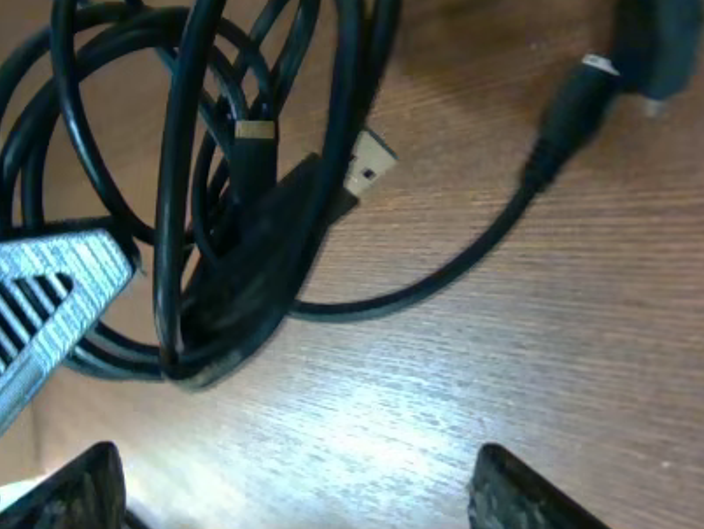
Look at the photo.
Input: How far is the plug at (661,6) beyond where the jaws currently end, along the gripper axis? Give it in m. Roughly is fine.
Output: 0.09 metres
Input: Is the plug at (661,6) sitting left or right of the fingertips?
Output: right
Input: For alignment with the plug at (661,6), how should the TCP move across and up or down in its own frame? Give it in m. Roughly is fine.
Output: 0.10 metres to the right, 0.07 metres up
